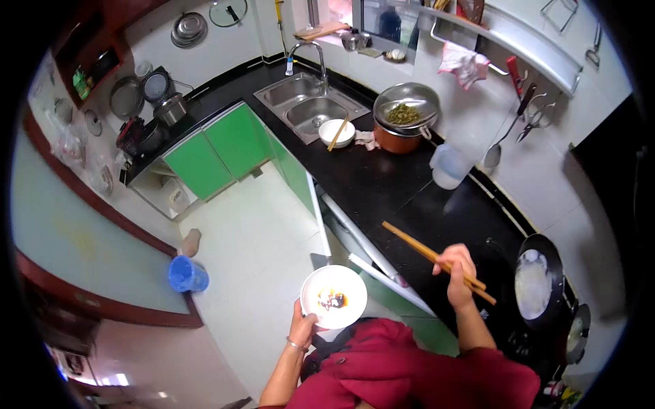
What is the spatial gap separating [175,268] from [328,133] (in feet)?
4.41

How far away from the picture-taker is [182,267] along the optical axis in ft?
3.74

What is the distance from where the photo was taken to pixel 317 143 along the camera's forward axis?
0.93 metres

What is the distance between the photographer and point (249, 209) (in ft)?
5.44

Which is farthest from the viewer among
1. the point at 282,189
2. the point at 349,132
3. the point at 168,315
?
the point at 282,189

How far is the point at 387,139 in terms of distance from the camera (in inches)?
33.19

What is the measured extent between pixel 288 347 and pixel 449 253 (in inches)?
14.13

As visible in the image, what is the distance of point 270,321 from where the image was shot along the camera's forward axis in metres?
1.15

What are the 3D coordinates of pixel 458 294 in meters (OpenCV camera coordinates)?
(0.203, 0.152, 0.264)

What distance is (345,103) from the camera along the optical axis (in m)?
1.10

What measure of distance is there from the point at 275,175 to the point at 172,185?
0.97 m

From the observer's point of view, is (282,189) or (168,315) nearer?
(168,315)

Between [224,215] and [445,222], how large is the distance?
1610 mm

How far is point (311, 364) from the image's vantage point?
1.372 ft

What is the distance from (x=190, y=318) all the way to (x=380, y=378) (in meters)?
1.55

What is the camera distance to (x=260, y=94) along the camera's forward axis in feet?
3.93

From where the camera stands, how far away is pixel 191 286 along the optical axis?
1104 millimetres

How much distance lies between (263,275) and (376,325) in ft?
3.35

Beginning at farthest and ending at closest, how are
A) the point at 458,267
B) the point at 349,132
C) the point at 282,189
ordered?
the point at 282,189
the point at 349,132
the point at 458,267

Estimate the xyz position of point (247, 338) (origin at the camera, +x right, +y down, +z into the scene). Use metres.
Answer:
(-0.551, 0.912, 1.076)

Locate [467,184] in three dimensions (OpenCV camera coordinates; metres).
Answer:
(0.609, -0.065, 0.793)

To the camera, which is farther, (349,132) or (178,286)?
(178,286)
